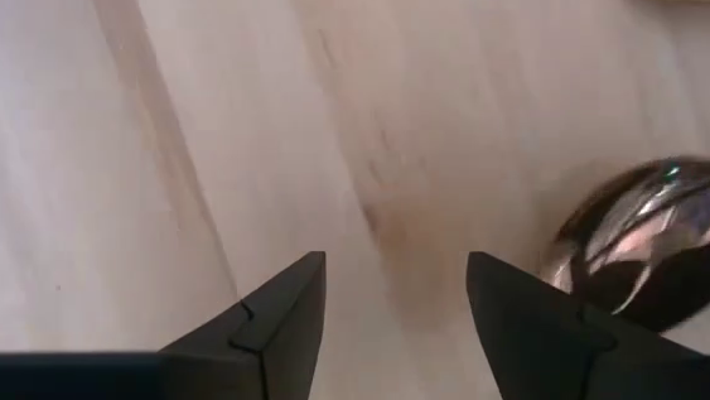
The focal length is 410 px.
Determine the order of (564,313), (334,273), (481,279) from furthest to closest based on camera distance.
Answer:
(334,273), (481,279), (564,313)

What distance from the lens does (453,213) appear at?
0.384 ft

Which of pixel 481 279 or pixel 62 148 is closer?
pixel 481 279

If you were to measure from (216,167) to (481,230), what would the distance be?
3.22 inches

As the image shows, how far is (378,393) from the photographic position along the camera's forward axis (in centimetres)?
12.5

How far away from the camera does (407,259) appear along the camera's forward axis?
0.120m

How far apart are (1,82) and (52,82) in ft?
0.061

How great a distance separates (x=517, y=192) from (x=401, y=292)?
0.044 m

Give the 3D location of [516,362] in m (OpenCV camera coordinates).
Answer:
(0.032, 0.032, 0.080)

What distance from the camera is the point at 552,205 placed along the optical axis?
0.371 ft

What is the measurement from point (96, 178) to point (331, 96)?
3.21 inches

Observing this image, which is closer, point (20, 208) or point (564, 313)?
point (564, 313)

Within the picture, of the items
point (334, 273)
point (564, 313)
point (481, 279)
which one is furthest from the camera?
point (334, 273)

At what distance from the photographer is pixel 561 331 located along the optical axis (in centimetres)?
6.5

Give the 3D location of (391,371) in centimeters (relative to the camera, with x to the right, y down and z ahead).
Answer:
(1.1, 5.2, 12.3)

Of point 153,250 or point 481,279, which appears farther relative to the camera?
point 153,250

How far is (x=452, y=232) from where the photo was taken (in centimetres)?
11.8

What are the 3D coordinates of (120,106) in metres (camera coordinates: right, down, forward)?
(-0.074, -0.030, 0.130)

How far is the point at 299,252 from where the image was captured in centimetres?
12.5

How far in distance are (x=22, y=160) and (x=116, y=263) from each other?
0.047 m

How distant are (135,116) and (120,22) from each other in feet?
0.097

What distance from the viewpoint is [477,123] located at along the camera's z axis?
0.376 feet

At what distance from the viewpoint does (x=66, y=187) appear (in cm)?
13.5
